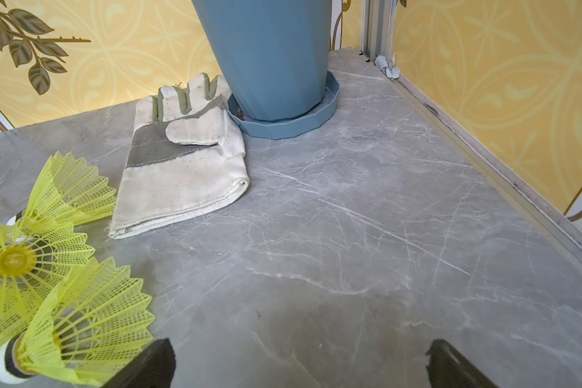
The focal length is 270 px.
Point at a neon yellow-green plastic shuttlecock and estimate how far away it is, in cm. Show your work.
Pixel: (70, 196)
Edge pixels: (67, 221), (74, 157)
Apparent span = √((74 − 67)² + (221 − 157)²) = 64 px
Real span ≈ 5.8 cm
Distance from the camera = focal length × real span / apparent span = 270 × 5.8 / 64 = 24.5 cm
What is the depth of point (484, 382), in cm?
7.3
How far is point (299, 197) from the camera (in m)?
0.238
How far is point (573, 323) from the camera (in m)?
0.151
